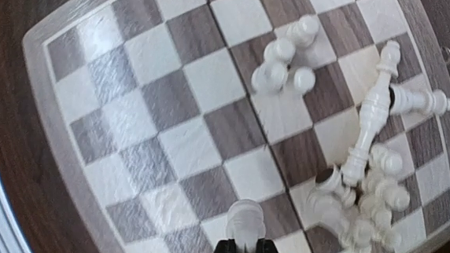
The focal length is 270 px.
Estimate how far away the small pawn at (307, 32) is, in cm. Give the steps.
Actual size ~ 1.3 cm
Edge pixels: (296, 21), (314, 39)
Size in the image = sqrt((314 - 296)**2 + (39 - 21)**2) = 25 px
Depth = focal length * actual size / size in the image = 270 * 1.3 / 25 = 14.0 cm
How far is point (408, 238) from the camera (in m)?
0.156
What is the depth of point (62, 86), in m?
0.154
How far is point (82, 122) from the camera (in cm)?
15.5
